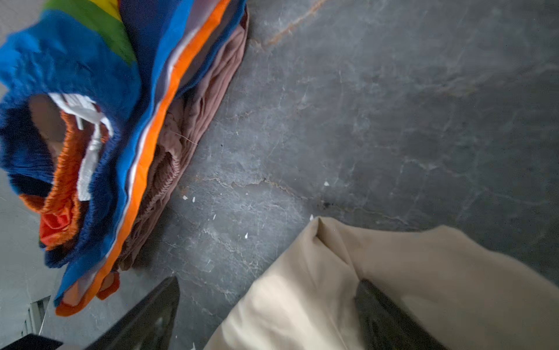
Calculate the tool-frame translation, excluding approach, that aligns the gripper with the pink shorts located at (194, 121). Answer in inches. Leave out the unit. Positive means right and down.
[-2.7, -1.8]
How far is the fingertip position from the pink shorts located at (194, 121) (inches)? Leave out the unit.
6.1
